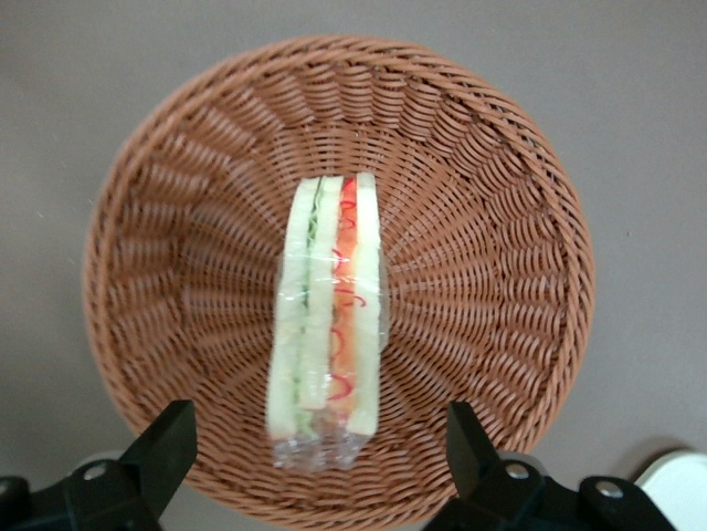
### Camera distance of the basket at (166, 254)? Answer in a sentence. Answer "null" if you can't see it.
The camera's distance to the basket at (166, 254) comes out to 27.7 centimetres.

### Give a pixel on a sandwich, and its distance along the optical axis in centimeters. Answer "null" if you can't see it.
(329, 321), 20.1 centimetres

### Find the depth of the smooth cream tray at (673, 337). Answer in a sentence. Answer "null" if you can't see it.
null

